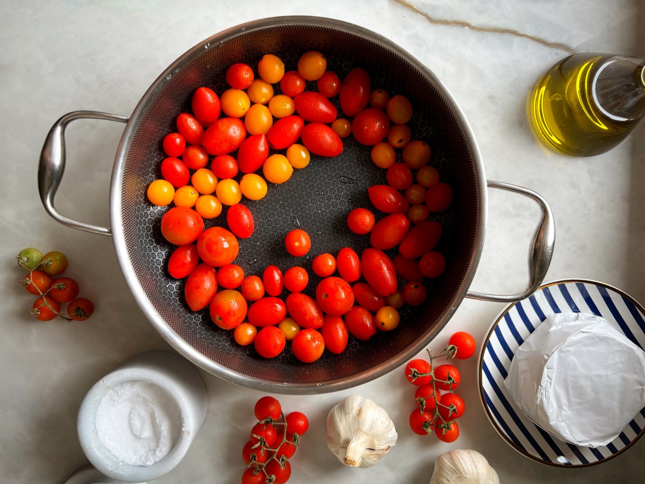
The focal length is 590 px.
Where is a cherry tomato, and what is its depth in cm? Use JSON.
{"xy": [354, 91], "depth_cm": 51.8}
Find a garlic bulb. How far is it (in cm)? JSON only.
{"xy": [359, 431], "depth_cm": 51.5}
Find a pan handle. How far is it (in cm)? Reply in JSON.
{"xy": [57, 166], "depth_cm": 46.0}
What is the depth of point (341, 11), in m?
0.559
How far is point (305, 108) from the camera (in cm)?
52.0
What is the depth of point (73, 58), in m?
0.560
